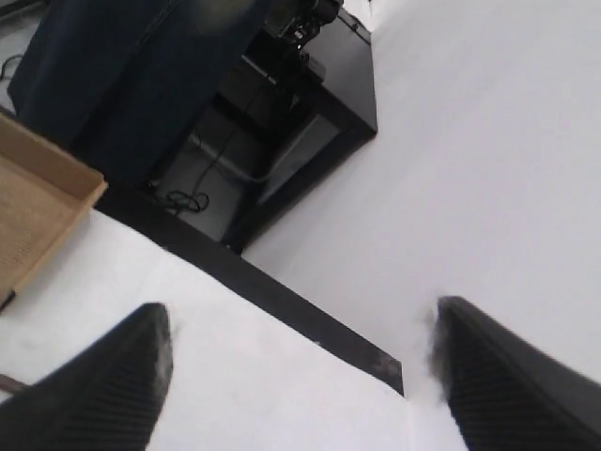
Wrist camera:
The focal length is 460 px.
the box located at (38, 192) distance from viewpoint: 44.5 cm
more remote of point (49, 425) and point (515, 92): point (515, 92)
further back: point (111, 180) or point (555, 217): point (555, 217)
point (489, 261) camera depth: 65.4 cm
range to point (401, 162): 105.7 cm
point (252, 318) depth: 52.9 cm
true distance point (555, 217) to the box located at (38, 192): 60.4 cm
